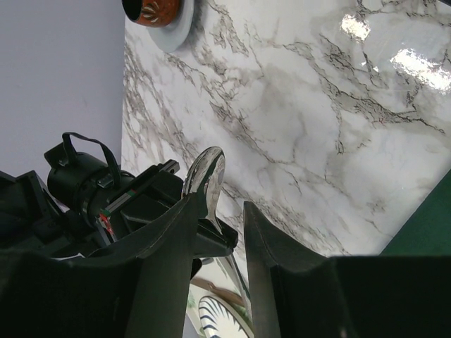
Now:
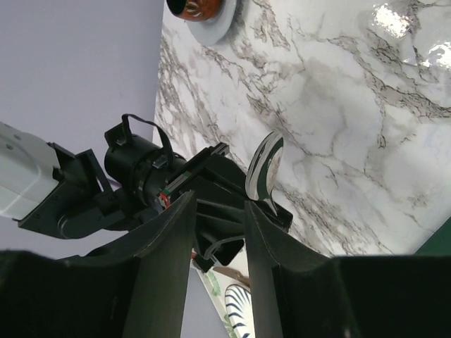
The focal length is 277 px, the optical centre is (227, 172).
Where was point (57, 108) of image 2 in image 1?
[14, 118]
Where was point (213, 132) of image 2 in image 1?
[180, 140]
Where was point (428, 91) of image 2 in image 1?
[379, 96]
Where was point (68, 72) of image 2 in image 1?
[25, 80]
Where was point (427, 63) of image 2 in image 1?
[376, 69]
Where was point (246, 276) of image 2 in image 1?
[221, 286]
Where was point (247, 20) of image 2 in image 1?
[206, 26]
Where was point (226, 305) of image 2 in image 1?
[200, 317]
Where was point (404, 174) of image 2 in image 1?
[363, 180]
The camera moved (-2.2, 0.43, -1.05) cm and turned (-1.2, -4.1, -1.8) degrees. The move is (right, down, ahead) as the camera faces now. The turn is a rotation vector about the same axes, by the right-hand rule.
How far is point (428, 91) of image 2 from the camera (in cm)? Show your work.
Match in image 1: (379, 96)
Lens distortion: small
Without the rotation = (379, 96) rotated by (1.2, 4.1, 1.8) degrees = (409, 92)
Parallax in x = 409 - 428 = -19 px
Pixels from centre = 409 - 227 = 182 px
Depth = (focal length * move right - pixels from centre * move ahead) / parallax = (277 * (-2.2) - 182 * (-1.05)) / (-19) = (-609.4 - (-191.1)) / (-19) = -418.3 / (-19) = 22.0 cm
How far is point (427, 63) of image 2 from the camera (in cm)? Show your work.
Match in image 1: (376, 69)
Lens distortion: small
Without the rotation = (376, 69) rotated by (1.2, 4.1, 1.8) degrees = (407, 63)
Parallax in x = 407 - 427 = -20 px
Pixels from centre = 407 - 227 = 180 px
Depth = (focal length * move right - pixels from centre * move ahead) / parallax = (277 * (-2.2) - 180 * (-1.05)) / (-20) = (-609.4 - (-189)) / (-20) = -420.4 / (-20) = 21.0 cm
